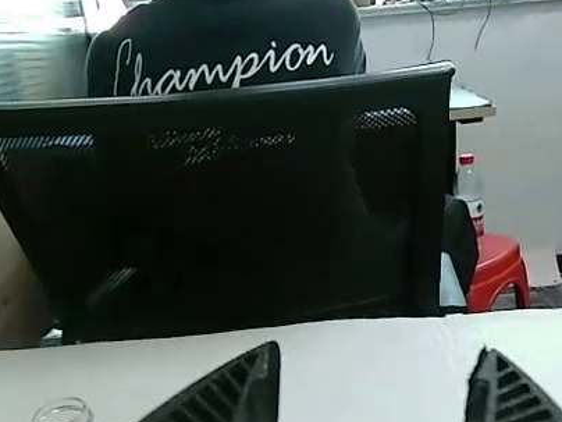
Please report the distance between the lens and pixel x=281, y=340.
A: 0.723 metres B: 1.108 metres C: 1.698 metres D: 0.472 metres
D
In this picture, how far from the camera is pixel x=522, y=6?
A: 2.015 metres B: 0.957 metres
A
Let me know whether pixel x=313, y=350 is farther from the camera than 0.3 metres.
A: No B: Yes
B
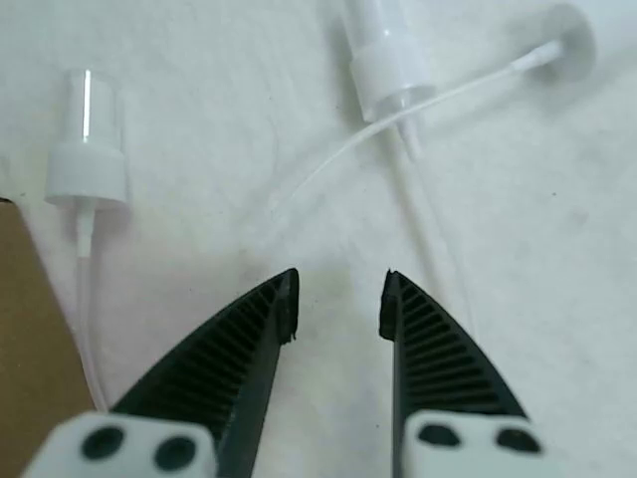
Please report the distance between the lens and pixel x=440, y=127.
A: 0.318 metres B: 0.152 metres C: 0.667 metres
B
In this picture, how far from the camera is pixel x=37, y=92?
A: 0.166 metres B: 0.686 metres C: 0.337 metres D: 1.396 metres
A
Let me know whether pixel x=497, y=308 is farther from the camera than 0.12 metres.
A: No B: Yes
B
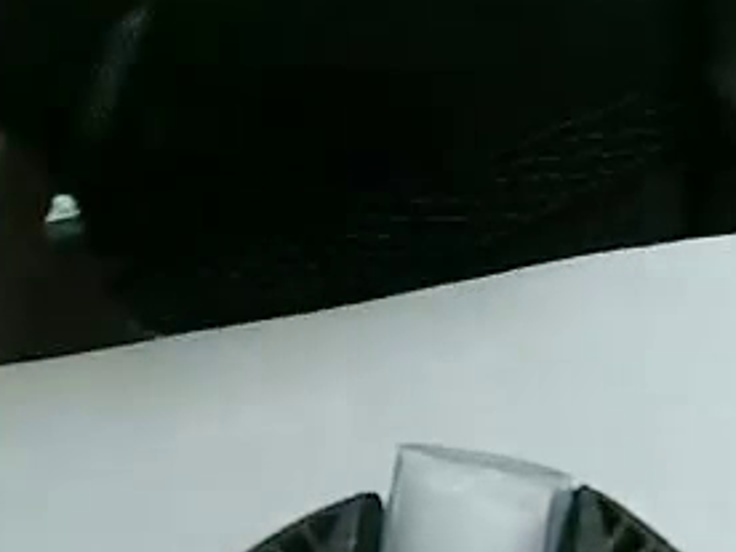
Please report the distance between the lens and pixel x=548, y=406.
A: 0.524 metres B: 0.057 metres C: 0.250 metres D: 0.120 metres
A
In this picture, how far from the camera is pixel x=134, y=142?
A: 0.177 metres B: 0.676 metres C: 0.346 metres D: 0.091 metres
B
Let me know whether pixel x=636, y=486 is farther from the camera than 0.7 metres.
A: No B: Yes
A
